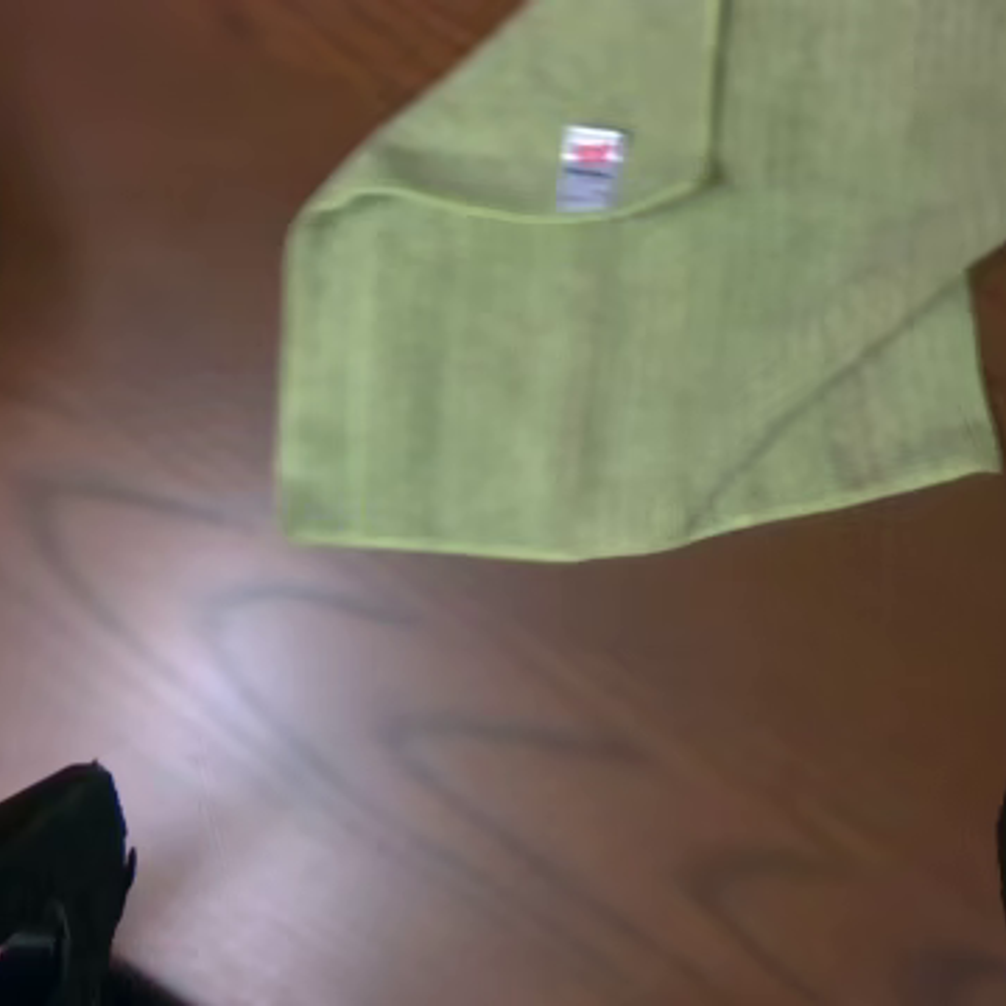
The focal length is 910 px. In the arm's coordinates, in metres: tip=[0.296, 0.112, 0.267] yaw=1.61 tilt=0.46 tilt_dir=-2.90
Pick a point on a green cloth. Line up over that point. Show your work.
Green cloth: pixel (646, 375)
Spot straight below the gripper: (619, 601)
Gap right in the image ≈ 0.012 m
Gap up in the image ≈ 0.092 m
Image right, in the arm's axes = (cos(yaw), sin(yaw)) = (cos(1.61), sin(1.61)) = (-0.039, 0.999)
Image up, in the arm's axes = (-sin(yaw), cos(yaw)) = (-0.999, -0.039)
Move = gap right * image right + gap up * image up = 0.012 * (-0.039, 0.999) + 0.092 * (-0.999, -0.039) = (-0.092, 0.008) m
Target = tip + move = (0.296, 0.112) + (-0.092, 0.008) = (0.204, 0.120) m
Distance to move = sqrt((-0.092)^2 + 0.008^2) = 0.092 m
Lined up already (within 0.02 m)? 0.092 >= 0.02, so no
